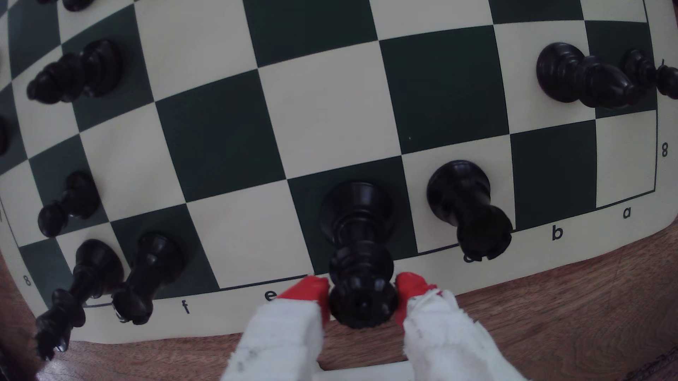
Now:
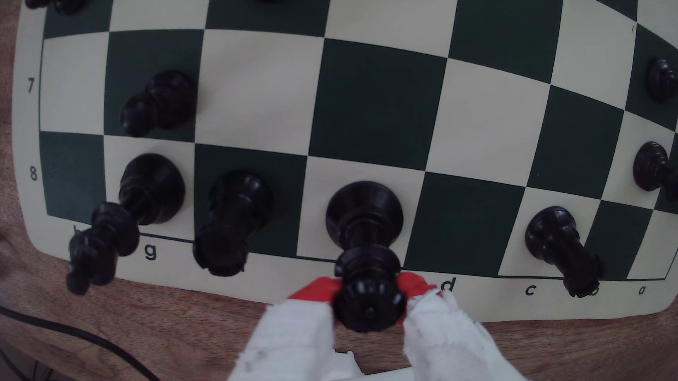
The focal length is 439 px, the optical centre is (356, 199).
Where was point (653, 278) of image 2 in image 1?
[637, 194]
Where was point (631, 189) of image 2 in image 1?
[550, 107]
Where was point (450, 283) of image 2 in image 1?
hidden
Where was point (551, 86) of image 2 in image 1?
[380, 41]
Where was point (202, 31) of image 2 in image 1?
[79, 135]
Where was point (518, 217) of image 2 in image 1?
[409, 187]
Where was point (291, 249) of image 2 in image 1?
[214, 284]
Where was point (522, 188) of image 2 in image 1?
[398, 158]
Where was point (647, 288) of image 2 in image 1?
[632, 208]
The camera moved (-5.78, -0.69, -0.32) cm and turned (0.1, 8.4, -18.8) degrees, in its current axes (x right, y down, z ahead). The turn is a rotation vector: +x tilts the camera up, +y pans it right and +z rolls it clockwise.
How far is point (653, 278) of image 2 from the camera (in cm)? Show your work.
In image 1: (637, 194)
Lens distortion: too large to triangulate
Depth by eye ≈ 16.0 cm
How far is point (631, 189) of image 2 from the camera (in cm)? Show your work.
In image 1: (550, 107)
Lens distortion: too large to triangulate
Depth by eye ≈ 13.9 cm
